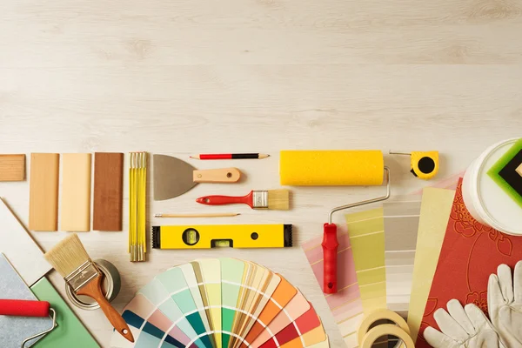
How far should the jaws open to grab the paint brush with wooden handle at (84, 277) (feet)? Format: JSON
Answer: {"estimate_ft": 0.2}
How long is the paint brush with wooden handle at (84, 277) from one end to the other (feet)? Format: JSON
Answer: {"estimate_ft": 0.8}
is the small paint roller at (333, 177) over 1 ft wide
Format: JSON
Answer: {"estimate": false}
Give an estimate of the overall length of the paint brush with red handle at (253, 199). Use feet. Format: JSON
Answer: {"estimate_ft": 0.7}
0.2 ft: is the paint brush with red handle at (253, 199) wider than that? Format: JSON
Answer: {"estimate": false}
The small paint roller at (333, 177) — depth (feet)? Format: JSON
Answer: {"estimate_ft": 4.6}
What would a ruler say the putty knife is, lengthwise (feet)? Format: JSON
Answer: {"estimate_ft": 0.6}
